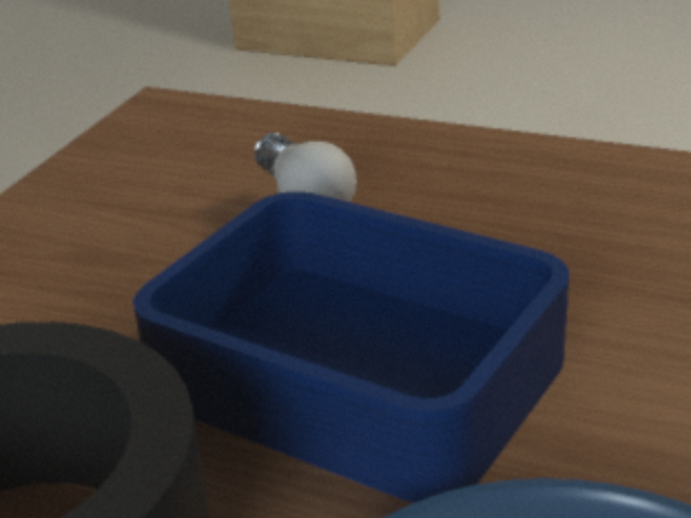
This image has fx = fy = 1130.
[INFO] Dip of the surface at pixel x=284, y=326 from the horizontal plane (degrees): 0
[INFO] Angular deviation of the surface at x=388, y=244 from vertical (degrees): 0
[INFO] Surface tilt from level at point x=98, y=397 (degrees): 90
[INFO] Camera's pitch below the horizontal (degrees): 31
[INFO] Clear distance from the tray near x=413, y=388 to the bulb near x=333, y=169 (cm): 2.7
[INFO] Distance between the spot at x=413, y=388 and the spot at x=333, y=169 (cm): 11.7
